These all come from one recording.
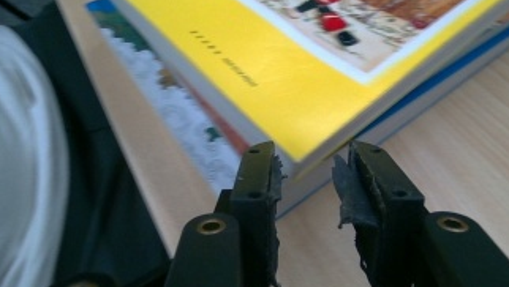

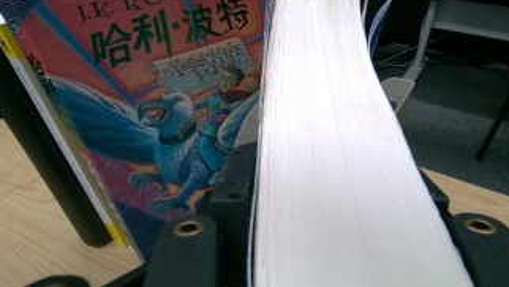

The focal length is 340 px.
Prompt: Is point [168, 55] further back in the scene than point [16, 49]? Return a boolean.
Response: True

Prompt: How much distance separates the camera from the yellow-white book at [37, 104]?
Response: Approximately 0.234 metres.

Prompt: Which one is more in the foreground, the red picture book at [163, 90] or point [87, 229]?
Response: The red picture book at [163, 90].

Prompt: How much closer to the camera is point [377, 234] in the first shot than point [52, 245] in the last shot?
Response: 0.277 metres.

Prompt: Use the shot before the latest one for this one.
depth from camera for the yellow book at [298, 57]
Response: Approximately 0.138 metres.

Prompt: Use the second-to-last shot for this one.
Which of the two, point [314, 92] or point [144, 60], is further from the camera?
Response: Point [144, 60].

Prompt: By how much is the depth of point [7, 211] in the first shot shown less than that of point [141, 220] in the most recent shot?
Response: 0.059 metres.

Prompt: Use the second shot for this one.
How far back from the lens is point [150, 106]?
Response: Approximately 0.242 metres.

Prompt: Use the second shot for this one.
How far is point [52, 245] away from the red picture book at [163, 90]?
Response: Approximately 0.217 metres.

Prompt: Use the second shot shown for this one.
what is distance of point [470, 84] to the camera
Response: Approximately 1.691 metres.

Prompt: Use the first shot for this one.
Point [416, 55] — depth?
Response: Approximately 0.132 metres.

